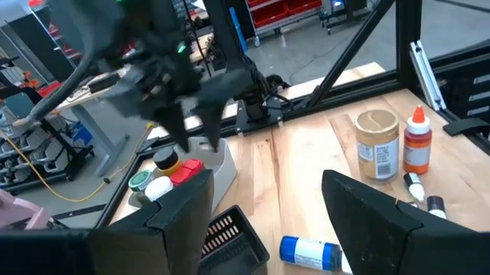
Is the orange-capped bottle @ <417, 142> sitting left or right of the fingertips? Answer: That's right.
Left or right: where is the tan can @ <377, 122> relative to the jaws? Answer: Easy: right.
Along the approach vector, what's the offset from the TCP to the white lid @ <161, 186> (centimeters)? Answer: 25.5 cm.
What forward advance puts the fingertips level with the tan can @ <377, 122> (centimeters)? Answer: I'd say 25.6 cm.
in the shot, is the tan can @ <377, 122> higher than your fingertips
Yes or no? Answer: Yes.
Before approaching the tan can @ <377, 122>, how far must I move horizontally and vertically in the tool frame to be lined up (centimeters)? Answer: The sideways and vertical offset from the gripper's axis to the tan can @ <377, 122> is 18.1 cm right and 4.5 cm down.
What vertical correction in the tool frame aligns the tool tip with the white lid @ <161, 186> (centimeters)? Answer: The up/down offset of the white lid @ <161, 186> from the tool axis, in gripper coordinates, is 15.4 cm down.
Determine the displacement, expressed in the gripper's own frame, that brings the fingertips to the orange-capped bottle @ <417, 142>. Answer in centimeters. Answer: You'd move 23.8 cm right, 7.1 cm down and 24.0 cm forward.
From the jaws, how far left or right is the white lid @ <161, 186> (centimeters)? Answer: For the white lid @ <161, 186>: 15.1 cm left.
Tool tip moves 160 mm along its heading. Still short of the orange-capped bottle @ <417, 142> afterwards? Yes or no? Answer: Yes.
